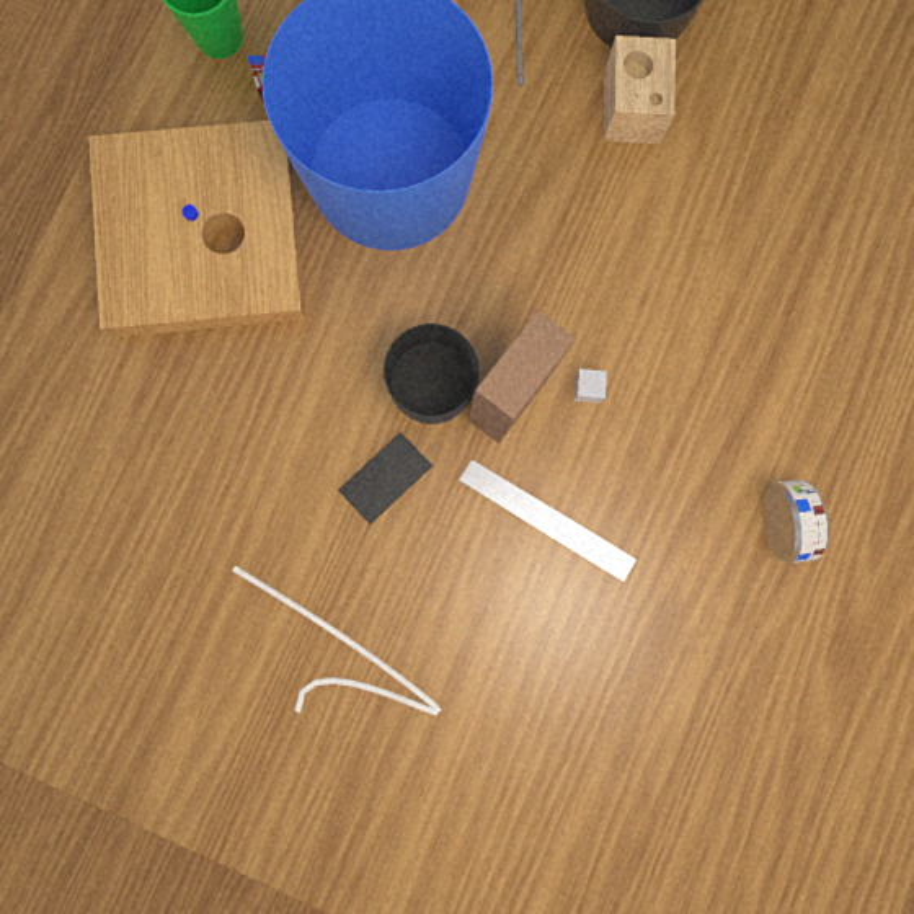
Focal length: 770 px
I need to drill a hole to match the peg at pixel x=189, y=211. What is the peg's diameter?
roughly 16 mm
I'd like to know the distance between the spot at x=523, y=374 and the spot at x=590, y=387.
roughly 172 mm
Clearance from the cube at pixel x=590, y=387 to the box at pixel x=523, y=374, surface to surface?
roughly 30 mm
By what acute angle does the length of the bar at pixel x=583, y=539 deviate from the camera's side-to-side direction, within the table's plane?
roughly 31 degrees
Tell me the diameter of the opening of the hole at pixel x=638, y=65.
roughly 33 mm
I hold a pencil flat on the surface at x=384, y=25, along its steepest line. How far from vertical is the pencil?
roughly 5 degrees
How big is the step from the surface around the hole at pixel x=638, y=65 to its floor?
roughly 23 mm
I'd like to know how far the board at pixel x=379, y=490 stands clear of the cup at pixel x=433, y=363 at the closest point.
roughly 18 mm
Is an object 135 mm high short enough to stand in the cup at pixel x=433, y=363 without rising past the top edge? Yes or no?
no
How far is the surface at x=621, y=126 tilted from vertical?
roughly 0 degrees
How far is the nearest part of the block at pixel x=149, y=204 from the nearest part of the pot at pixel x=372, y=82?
roughly 16 mm
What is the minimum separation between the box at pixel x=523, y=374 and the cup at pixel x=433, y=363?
roughly 8 mm
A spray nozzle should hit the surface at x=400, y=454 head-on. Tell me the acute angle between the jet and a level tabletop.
roughly 90 degrees
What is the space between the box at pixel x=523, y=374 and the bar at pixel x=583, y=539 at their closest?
roughly 31 mm
